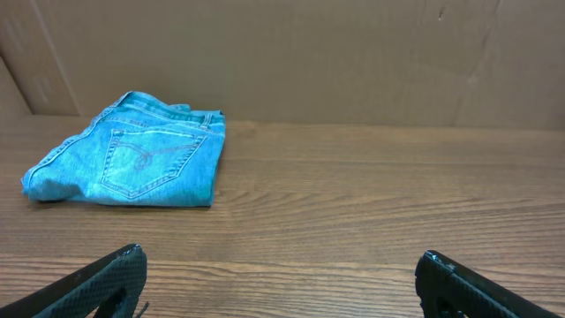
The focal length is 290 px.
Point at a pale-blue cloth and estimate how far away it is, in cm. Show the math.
Pixel: (139, 159)
Endpoints: (60, 144), (220, 154)
Span in the image = √((220 - 60)² + (154 - 144)²) = 160 px
Actual span ≈ 22.9 cm
Distance from the camera = focal length × actual span / span in the image = 290 × 22.9 / 160 = 41.5 cm
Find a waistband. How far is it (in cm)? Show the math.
Pixel: (139, 100)
Endpoints: (121, 97), (224, 122)
Span in the image = √((224 - 121)² + (122 - 97)²) = 106 px
Actual span ≈ 19.5 cm
Distance from the camera = focal length × actual span / span in the image = 290 × 19.5 / 106 = 53.3 cm
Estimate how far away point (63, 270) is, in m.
0.28
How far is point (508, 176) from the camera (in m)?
0.46
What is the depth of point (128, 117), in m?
0.49
